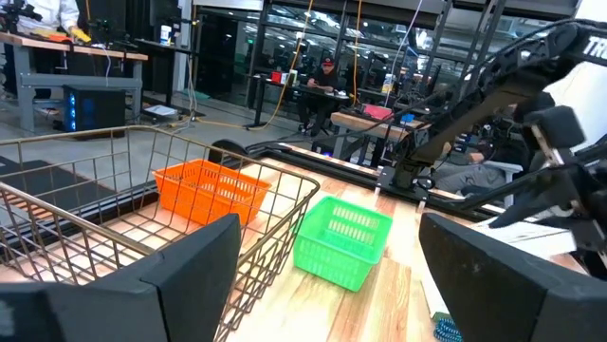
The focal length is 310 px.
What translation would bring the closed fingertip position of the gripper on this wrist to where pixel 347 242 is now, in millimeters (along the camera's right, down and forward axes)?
(56, 89, 375)

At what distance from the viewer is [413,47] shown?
340.8cm

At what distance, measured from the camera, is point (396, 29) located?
3453 mm

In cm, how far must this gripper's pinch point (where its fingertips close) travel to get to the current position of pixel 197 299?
5.2

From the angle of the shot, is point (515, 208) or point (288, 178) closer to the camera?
point (515, 208)

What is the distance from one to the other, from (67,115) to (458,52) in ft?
12.565

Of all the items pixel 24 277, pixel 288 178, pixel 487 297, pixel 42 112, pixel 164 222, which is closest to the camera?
pixel 487 297

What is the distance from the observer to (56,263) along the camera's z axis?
31.6 cm

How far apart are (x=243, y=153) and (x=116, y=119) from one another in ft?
9.195

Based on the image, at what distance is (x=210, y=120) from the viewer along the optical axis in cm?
377.6

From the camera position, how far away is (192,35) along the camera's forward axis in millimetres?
3890

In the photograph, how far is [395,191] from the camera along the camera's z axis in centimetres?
73.2

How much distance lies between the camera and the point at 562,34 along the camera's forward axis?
39.3 centimetres

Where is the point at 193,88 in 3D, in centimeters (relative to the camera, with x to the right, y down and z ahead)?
(-154.8, -117.2, 421.0)

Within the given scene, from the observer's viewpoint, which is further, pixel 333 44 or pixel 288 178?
pixel 333 44

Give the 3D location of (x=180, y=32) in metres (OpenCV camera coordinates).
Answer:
(-1.509, -1.705, 3.684)

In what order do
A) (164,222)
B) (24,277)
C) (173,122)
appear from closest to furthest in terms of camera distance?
(24,277) → (164,222) → (173,122)

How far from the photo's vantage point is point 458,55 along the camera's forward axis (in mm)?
3209

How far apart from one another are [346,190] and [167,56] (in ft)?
12.643

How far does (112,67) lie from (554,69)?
360.0cm

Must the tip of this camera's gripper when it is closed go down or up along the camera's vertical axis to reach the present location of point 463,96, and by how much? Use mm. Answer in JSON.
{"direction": "up", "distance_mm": 162}

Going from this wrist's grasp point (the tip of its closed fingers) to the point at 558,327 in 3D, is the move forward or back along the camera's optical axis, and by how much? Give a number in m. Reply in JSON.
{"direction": "back", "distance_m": 0.055}

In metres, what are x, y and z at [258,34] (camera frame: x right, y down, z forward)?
(-0.599, -1.767, 3.884)

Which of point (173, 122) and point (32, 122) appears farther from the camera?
point (173, 122)

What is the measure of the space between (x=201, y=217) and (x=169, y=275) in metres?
0.407

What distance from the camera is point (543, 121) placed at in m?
0.296

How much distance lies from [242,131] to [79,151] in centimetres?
161.6
